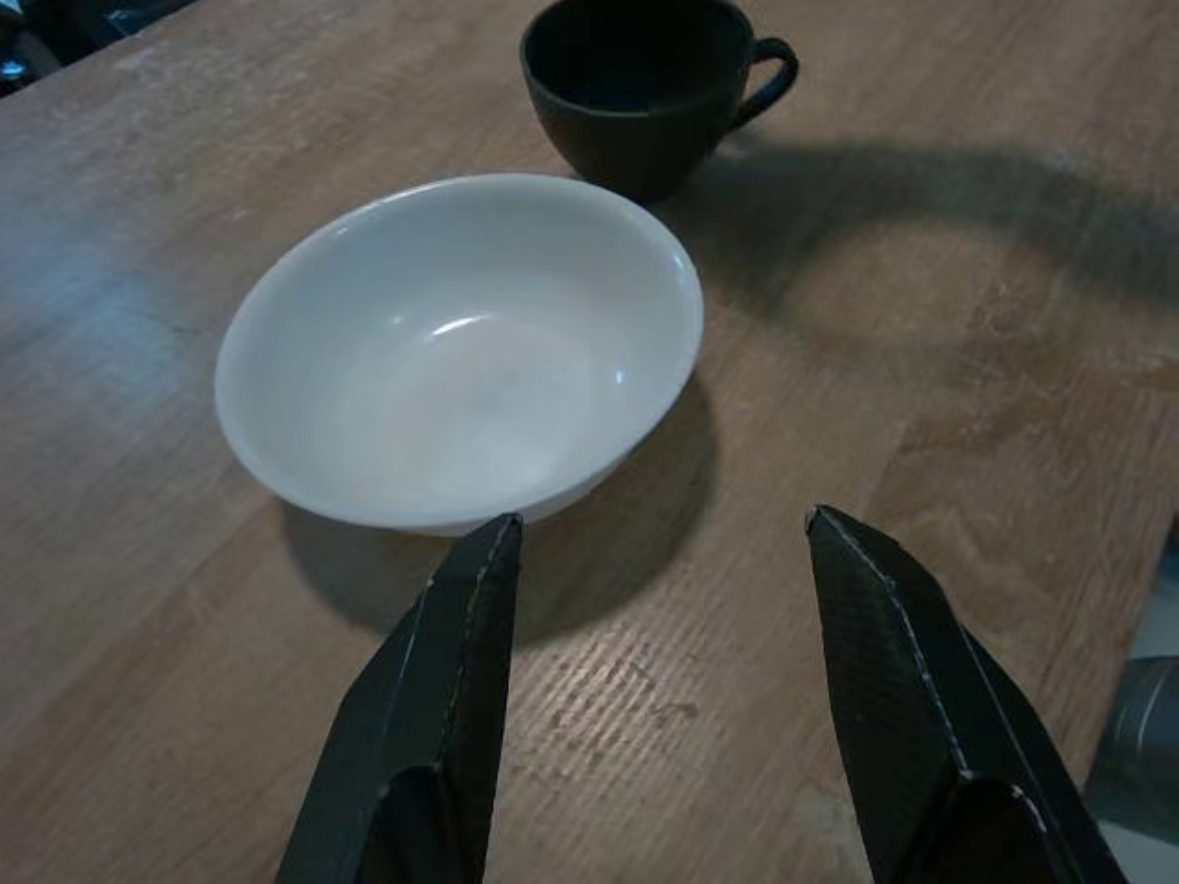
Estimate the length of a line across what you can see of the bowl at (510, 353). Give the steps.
Real size ≈ 15.2 cm
Endpoints: (218, 353), (697, 353)
Apparent size = 697 - 218 = 479 px
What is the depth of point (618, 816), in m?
0.20
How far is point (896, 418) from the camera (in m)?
0.27
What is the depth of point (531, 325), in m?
0.29
